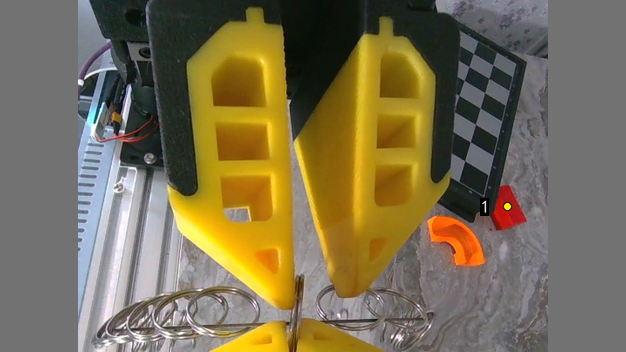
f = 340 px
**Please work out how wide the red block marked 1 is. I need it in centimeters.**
3.9

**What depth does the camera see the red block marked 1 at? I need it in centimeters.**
48.7

